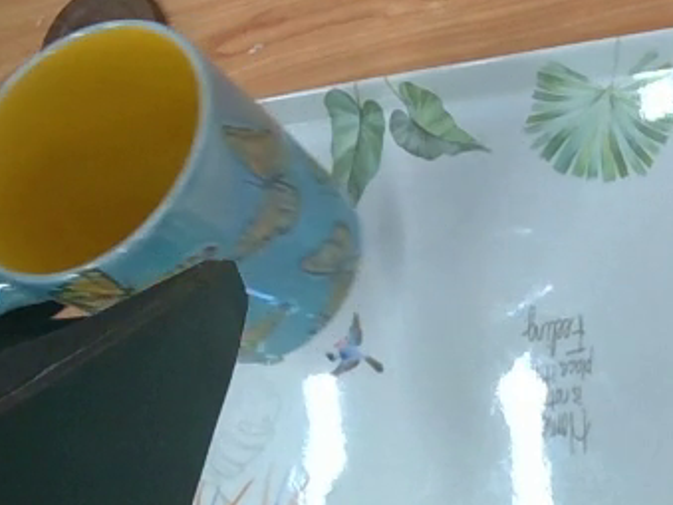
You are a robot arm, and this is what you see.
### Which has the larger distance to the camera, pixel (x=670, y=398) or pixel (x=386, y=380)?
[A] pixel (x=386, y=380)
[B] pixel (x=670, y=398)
A

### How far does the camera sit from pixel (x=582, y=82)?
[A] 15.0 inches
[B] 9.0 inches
A

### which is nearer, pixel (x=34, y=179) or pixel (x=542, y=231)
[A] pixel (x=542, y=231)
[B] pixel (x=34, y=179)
B

